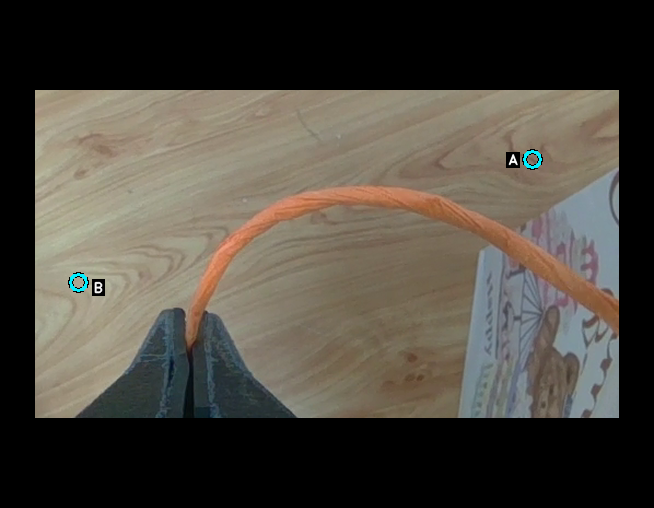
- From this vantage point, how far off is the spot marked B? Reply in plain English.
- Looks like 40.6 cm.
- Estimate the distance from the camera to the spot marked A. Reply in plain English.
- 42.1 cm from the camera.
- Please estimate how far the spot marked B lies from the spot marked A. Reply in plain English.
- I get 26.9 cm.
